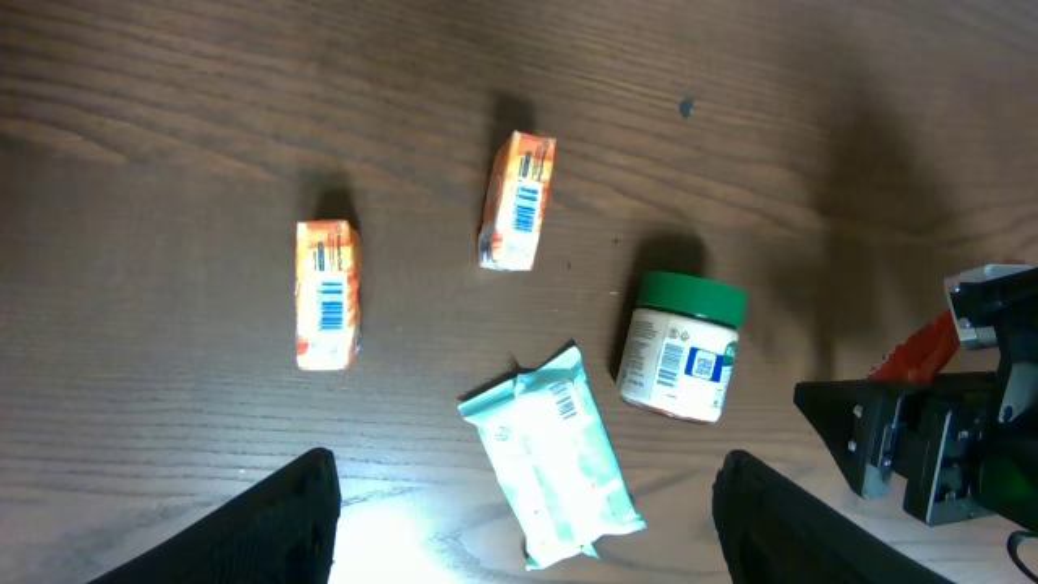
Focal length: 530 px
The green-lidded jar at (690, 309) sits 31.0 cm from the camera.
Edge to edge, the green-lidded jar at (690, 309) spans 6.4 cm.
